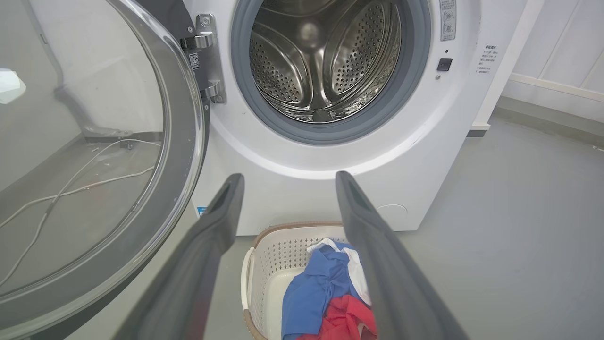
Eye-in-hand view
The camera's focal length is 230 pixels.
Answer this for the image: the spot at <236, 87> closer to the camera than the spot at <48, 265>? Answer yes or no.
No.
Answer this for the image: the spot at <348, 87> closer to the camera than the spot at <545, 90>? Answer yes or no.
Yes.
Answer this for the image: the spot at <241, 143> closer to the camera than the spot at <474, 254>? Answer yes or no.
Yes.
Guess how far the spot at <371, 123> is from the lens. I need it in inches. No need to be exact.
18 inches.
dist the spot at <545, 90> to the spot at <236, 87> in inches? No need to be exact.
76 inches.
